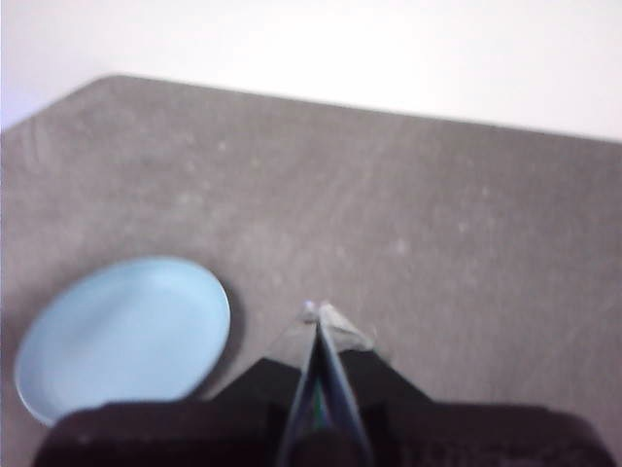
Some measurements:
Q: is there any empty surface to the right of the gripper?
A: Yes, the surface to the right is clear.
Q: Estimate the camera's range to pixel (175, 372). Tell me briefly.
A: About 0.419 meters.
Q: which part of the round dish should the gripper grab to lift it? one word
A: Rim.
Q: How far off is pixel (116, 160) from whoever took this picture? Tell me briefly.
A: Approximately 0.719 meters.
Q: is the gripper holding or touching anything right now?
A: There's something pale and greyish with a bit of green at the fingertips, but it's too blurry to tell what it is or whether it's gripped.
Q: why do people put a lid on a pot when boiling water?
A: It traps heat so the water boils faster.
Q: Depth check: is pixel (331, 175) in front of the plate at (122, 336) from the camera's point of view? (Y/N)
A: N.
